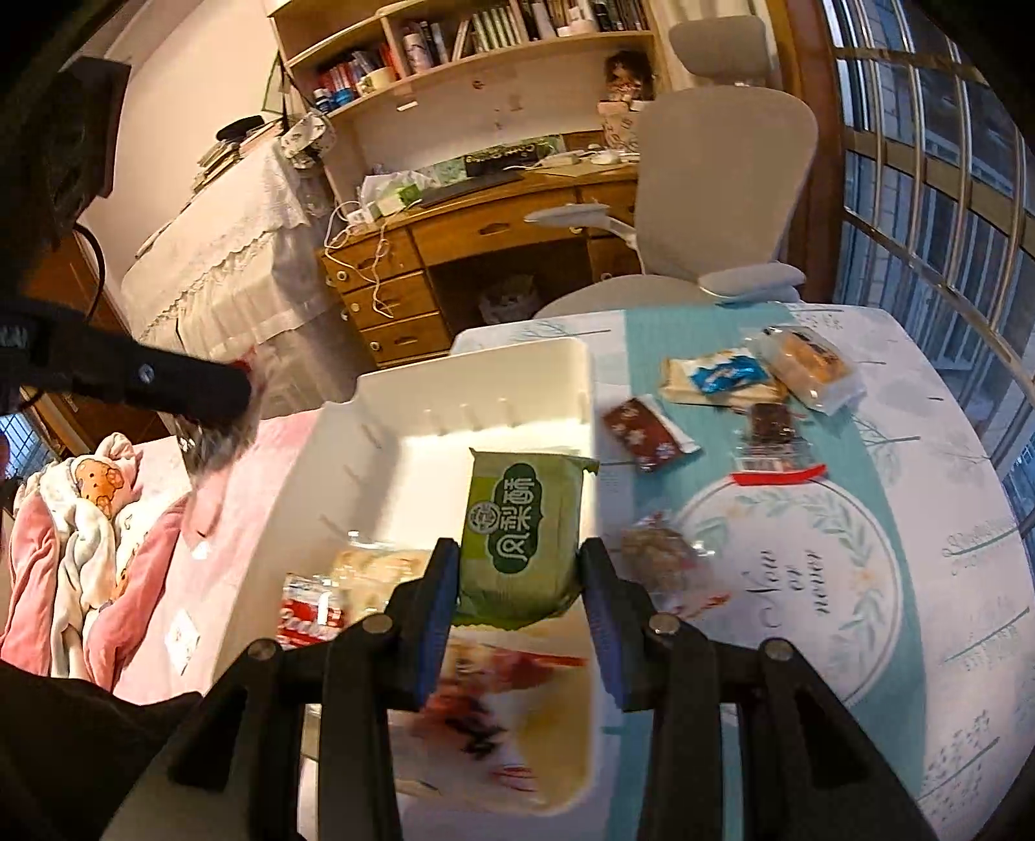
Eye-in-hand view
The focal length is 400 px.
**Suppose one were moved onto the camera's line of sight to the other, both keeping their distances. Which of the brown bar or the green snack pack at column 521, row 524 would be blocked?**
the brown bar

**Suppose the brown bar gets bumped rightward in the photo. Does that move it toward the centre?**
no

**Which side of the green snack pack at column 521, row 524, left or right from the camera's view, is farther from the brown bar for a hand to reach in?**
left

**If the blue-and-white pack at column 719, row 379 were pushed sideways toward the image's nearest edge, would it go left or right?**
right

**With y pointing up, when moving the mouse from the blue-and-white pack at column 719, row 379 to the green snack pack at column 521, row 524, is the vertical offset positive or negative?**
negative

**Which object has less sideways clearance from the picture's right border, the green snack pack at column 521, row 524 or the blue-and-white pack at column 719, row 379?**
the blue-and-white pack

